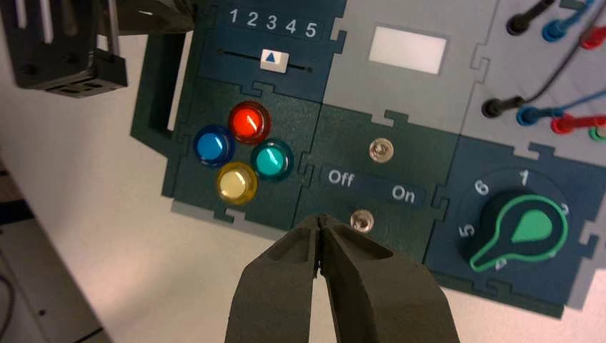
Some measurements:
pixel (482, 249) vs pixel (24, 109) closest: pixel (482, 249)
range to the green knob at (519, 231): 19.2 cm
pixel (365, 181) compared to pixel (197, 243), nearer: pixel (365, 181)
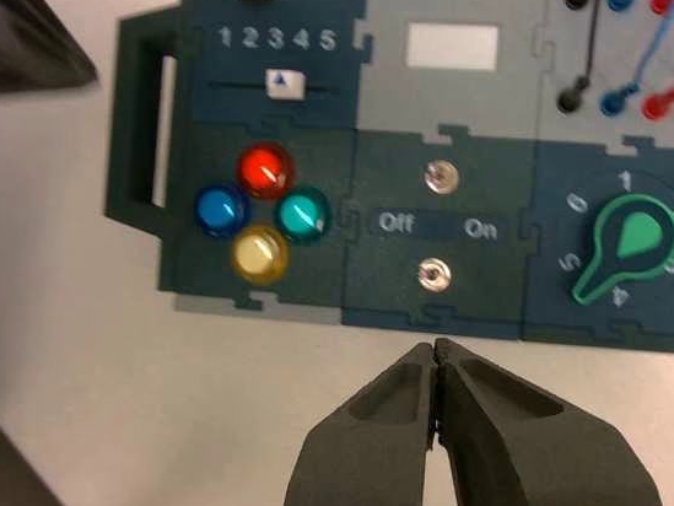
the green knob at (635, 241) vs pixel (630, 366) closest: the green knob at (635, 241)
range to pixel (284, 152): 30.3 cm
